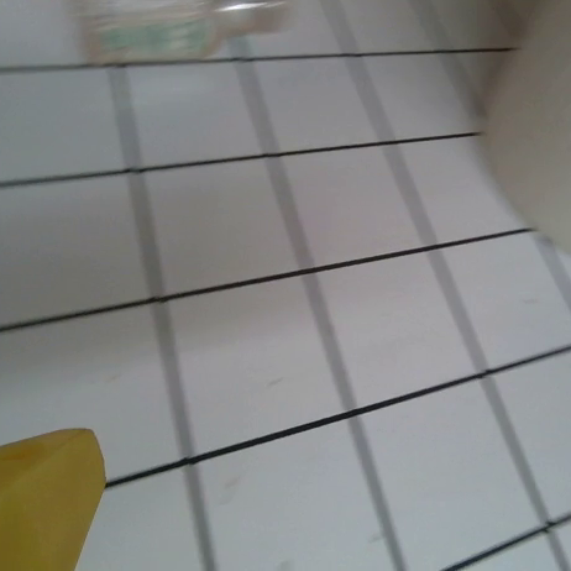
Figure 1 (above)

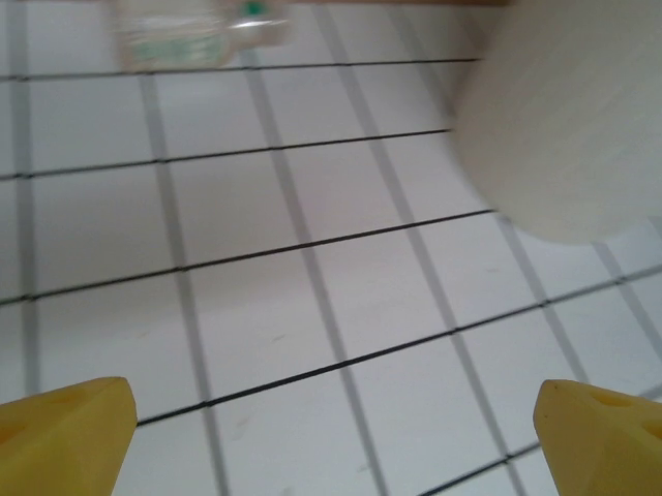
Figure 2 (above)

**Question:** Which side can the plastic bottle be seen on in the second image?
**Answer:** left

